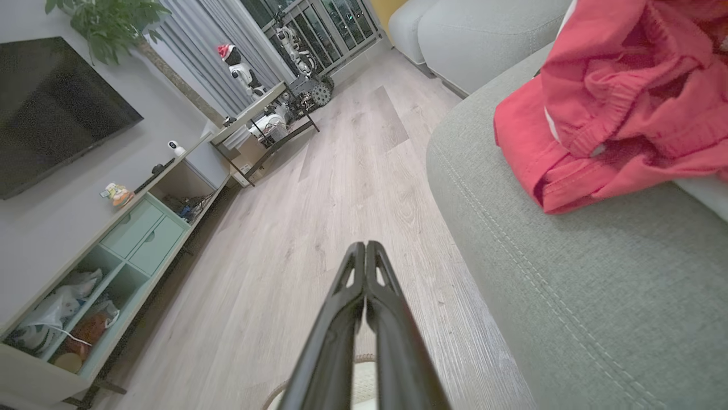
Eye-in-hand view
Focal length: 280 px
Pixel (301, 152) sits 2.186 metres from the camera.
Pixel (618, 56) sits 0.193 metres from the camera.
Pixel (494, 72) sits 0.686 metres from the camera.
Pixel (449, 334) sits 0.577 metres from the camera.
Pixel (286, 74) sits 3.369 metres from the camera.
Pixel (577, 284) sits 0.198 metres from the camera.
